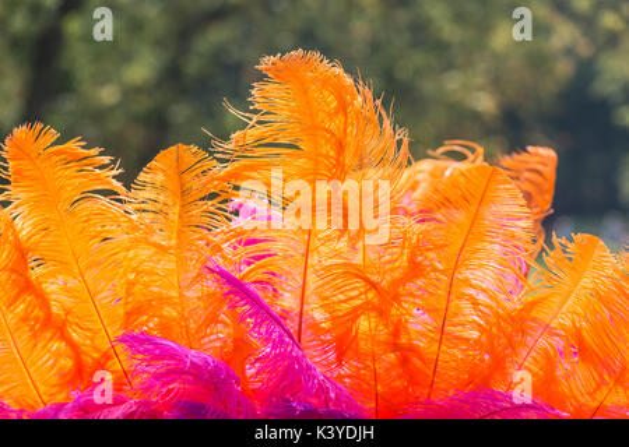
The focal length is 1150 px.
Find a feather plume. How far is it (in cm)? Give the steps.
Position in the image: (311, 154)
Opposite edges: (302, 347), (322, 59)
Span in the image = √((322 − 302)² + (347 − 59)²) = 289 px
Physical span ≈ 36.0 cm
Depth = focal length × physical span / span in the image = 1150 × 36.0 / 289 = 143.3 cm
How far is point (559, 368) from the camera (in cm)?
149.7
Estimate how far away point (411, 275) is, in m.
1.454
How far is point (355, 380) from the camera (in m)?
1.446
